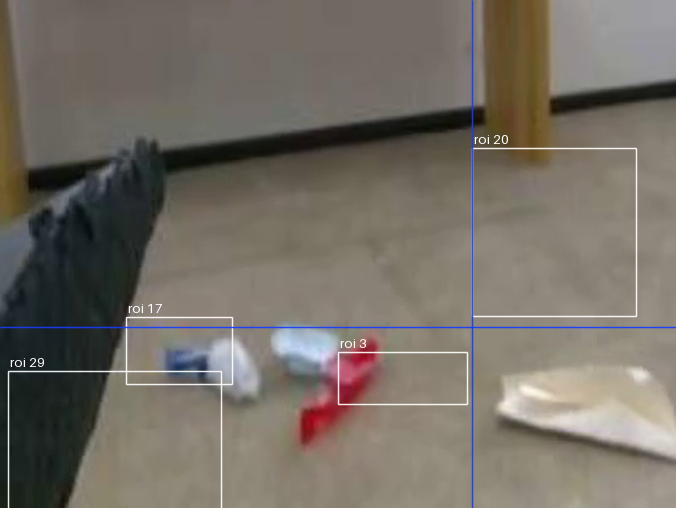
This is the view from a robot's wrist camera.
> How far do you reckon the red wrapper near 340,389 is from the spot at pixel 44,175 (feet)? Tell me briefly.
Estimated: 4.5 ft.
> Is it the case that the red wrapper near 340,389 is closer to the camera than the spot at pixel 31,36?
yes
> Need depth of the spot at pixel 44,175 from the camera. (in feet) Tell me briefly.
The spot at pixel 44,175 sits about 7.6 ft away.
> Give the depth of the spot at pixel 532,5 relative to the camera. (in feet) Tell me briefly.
About 6.9 ft.
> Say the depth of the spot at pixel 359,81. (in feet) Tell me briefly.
It's 8.1 ft away.
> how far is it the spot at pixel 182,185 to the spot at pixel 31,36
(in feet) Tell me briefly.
About 1.7 ft.
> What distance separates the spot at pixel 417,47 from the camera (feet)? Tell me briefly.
The camera is 8.2 ft from the spot at pixel 417,47.
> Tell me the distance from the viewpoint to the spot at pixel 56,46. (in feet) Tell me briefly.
About 7.5 ft from the camera.
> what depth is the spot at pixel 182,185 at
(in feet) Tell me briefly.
Maybe 7.4 ft.
